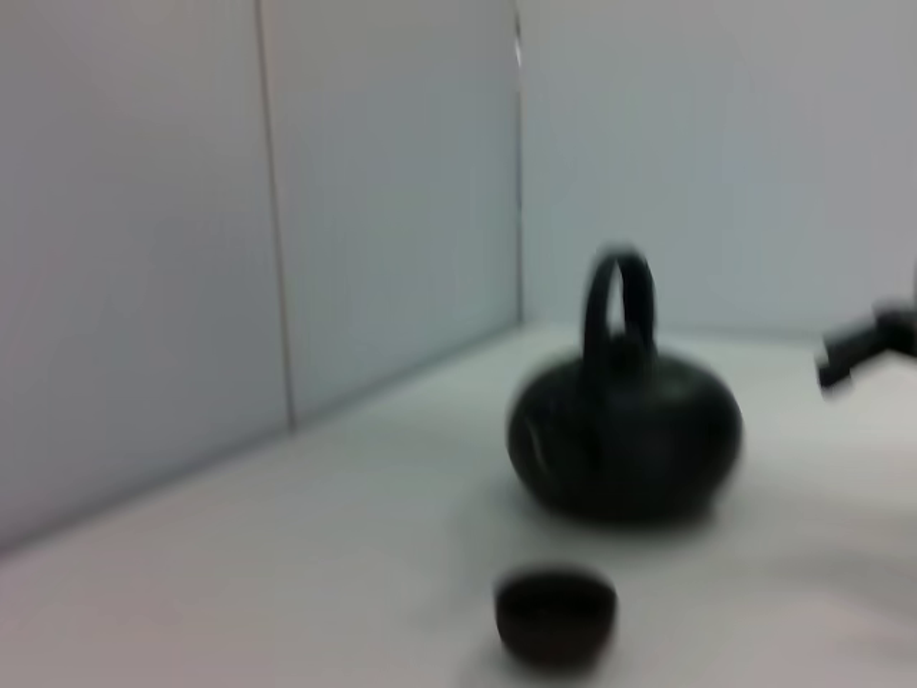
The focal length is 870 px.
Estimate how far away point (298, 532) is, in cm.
51.0
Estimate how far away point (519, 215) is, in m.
0.992
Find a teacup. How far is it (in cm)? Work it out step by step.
Pixel: (558, 618)
Edges: (496, 620), (613, 620)
Size in pixels = 613 - 496 = 117 px
Physical size: about 4.8 cm
Depth = focal length * physical size / size in pixels = 870 * 4.8 / 117 = 35.7 cm
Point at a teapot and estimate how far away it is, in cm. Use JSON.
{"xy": [626, 437], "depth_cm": 45.9}
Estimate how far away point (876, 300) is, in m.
0.847
